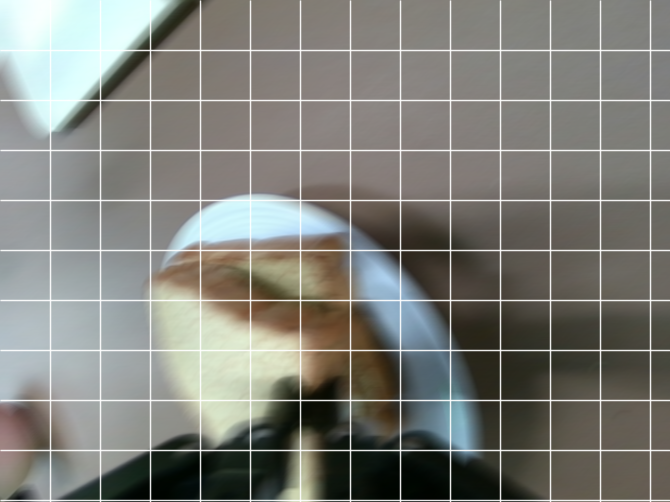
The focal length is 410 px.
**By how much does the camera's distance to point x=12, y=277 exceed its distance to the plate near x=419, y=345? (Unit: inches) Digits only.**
15.7

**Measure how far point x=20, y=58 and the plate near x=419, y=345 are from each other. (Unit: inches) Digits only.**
16.8

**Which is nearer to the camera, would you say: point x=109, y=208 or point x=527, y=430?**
point x=527, y=430

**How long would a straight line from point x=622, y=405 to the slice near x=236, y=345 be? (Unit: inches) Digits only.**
6.5

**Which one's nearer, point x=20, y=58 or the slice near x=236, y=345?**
slice near x=236, y=345

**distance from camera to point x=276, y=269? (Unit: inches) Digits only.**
7.2

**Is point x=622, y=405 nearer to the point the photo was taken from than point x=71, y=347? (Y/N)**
Y.

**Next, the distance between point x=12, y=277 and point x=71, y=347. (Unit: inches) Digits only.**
6.2

